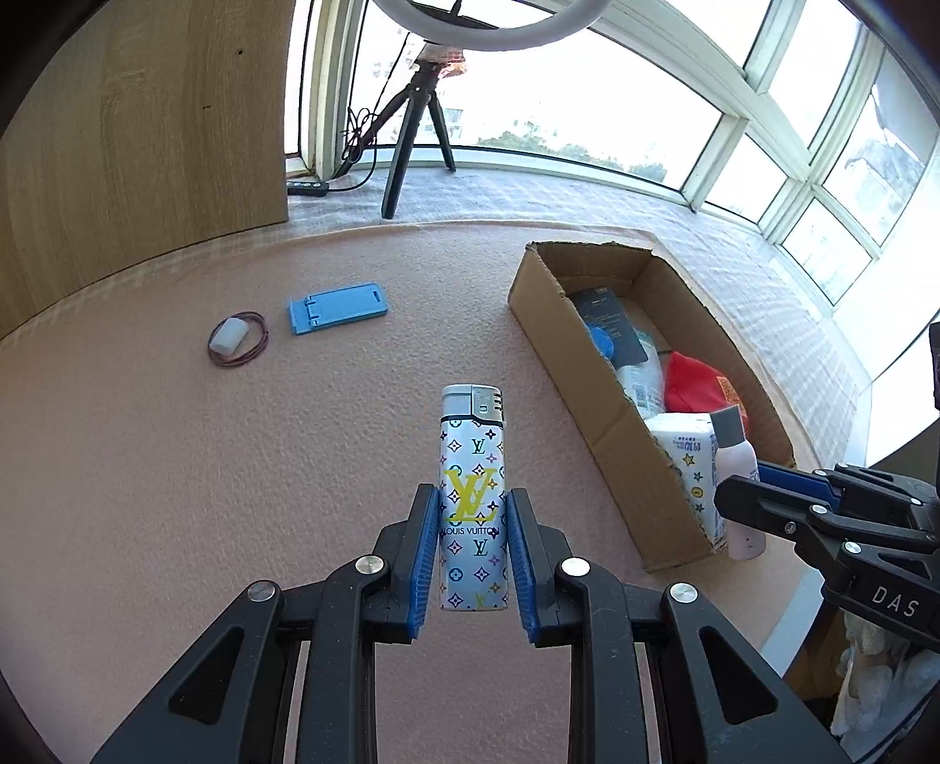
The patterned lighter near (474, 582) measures 21 millimeters across.
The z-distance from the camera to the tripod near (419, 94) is 292 millimeters.
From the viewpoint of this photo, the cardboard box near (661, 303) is 327 millimeters away.
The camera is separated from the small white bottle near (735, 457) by 118 millimeters.
